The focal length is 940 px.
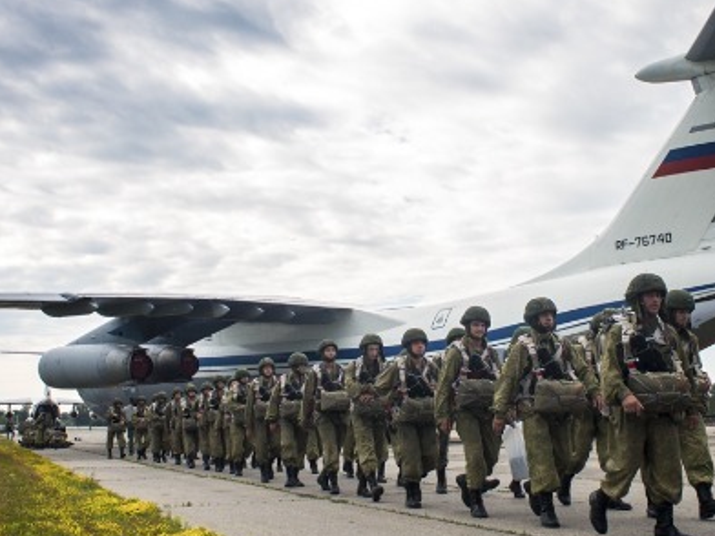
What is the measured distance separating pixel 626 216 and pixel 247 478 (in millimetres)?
7946

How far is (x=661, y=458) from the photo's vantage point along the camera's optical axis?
6.58 m

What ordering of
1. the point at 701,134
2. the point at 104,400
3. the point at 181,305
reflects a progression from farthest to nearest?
the point at 104,400
the point at 181,305
the point at 701,134

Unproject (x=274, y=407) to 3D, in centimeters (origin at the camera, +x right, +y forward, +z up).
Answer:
(-122, 1396, -206)

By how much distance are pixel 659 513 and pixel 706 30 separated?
32.4ft

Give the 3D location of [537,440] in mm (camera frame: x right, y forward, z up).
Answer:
(1554, 8043, -1492)

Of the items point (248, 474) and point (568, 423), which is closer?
point (568, 423)

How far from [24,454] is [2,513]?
16588 mm

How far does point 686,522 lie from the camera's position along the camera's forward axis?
739cm

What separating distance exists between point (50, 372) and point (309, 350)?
22.8 ft

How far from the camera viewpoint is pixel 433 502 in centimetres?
1036

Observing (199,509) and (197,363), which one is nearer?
(199,509)

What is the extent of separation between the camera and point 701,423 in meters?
7.60

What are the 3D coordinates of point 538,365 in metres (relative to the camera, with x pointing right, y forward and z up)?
(1.64, 8.40, -0.88)

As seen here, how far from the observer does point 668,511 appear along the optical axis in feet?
20.7

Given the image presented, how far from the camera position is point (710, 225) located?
15.0 meters

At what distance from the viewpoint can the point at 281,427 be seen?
544 inches

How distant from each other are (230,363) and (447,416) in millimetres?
18011

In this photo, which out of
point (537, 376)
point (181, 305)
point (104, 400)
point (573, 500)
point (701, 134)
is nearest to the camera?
point (537, 376)

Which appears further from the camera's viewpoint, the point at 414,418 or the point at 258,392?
the point at 258,392

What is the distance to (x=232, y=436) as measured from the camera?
16667 millimetres

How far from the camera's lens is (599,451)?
9.79m

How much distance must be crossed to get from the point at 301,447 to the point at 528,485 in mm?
6044
